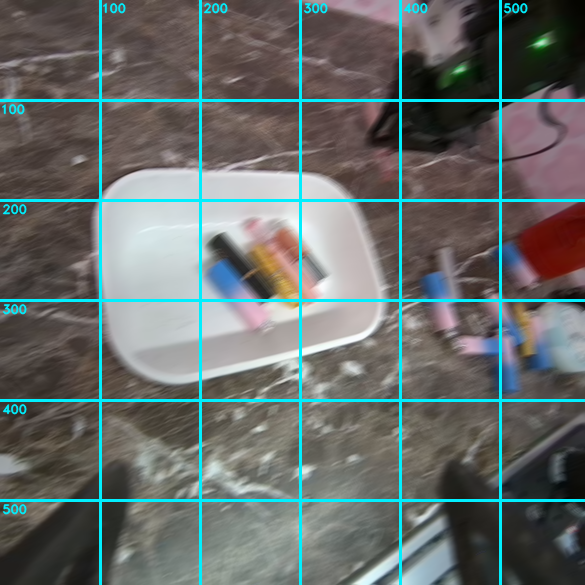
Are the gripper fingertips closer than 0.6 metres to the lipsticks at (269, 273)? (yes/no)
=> yes
